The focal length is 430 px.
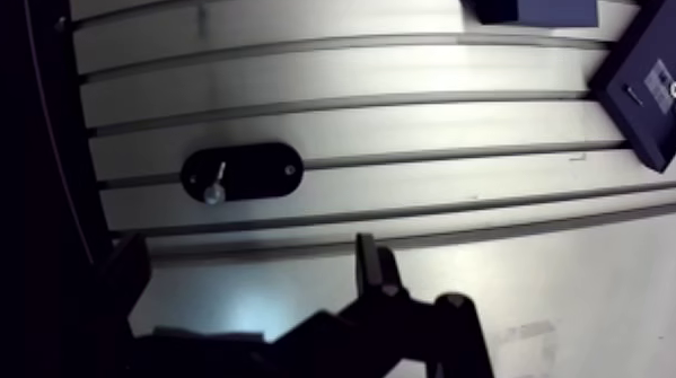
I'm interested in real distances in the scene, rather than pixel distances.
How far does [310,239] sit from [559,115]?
259mm

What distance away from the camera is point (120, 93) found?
335mm

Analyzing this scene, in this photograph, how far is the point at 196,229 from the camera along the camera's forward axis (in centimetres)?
38.3

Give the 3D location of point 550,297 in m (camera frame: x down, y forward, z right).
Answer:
(0.114, 0.410, 0.226)

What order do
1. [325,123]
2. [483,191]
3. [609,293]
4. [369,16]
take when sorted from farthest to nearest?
[609,293], [483,191], [325,123], [369,16]

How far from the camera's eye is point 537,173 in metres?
0.38

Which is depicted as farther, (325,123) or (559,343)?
(559,343)

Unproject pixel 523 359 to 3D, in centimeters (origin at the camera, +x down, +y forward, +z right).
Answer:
(19.2, 43.2, 21.1)

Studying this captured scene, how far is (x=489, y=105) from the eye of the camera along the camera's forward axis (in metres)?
0.36

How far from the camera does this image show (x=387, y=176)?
37.2cm

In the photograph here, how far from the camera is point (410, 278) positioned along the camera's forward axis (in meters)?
0.39

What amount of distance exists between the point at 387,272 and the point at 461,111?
0.25 metres

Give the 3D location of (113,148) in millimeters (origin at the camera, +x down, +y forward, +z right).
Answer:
(-37, 350, -201)

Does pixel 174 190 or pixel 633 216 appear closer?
pixel 174 190

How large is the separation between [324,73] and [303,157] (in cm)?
7.2

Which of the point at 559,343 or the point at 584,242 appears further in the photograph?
the point at 559,343

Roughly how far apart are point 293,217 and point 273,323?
0.349ft

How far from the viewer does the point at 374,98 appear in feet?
1.17

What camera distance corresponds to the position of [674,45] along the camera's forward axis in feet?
1.11

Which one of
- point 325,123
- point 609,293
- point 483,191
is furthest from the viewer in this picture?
point 609,293

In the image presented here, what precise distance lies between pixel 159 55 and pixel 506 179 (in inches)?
12.81

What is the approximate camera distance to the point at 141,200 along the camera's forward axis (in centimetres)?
36.6

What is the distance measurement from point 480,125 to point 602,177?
154 mm
